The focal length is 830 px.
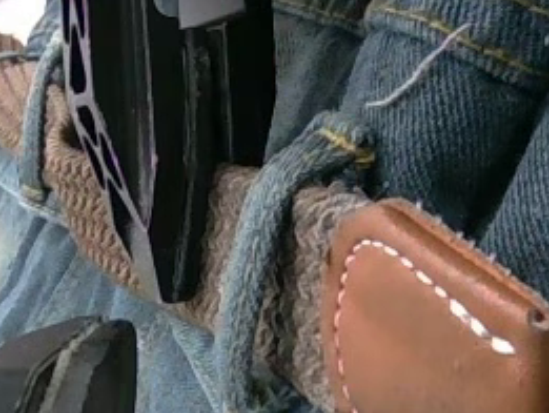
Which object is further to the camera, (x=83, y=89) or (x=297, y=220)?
(x=83, y=89)

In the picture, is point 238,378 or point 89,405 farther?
point 238,378

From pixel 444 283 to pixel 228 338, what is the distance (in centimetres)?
4.7

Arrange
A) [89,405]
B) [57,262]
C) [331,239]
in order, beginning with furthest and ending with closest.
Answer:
[57,262], [331,239], [89,405]

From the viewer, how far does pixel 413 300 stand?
0.300 ft

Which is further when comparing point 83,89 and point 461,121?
point 83,89

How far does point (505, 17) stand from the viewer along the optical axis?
11.9cm

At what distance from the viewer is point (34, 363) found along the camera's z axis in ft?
0.25

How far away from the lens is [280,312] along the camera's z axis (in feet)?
0.40

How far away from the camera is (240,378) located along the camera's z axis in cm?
12.5

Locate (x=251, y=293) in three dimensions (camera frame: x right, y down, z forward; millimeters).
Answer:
(-4, 13, 123)

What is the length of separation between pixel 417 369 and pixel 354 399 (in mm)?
13

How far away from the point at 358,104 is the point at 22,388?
0.246 feet

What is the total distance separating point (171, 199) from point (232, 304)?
0.04m

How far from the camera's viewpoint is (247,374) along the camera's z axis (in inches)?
4.91

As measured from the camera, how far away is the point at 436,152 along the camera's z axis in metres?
0.12

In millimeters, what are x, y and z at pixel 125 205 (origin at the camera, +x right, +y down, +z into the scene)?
(-29, 0, 161)

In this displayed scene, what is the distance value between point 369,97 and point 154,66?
45 mm

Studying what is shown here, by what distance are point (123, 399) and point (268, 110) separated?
9.0 centimetres

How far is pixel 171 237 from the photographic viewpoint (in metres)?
0.16

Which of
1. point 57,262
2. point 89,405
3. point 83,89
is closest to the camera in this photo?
point 89,405

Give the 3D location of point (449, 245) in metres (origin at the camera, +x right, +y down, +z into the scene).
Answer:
(0.019, 0.004, 0.090)

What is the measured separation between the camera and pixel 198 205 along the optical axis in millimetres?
155
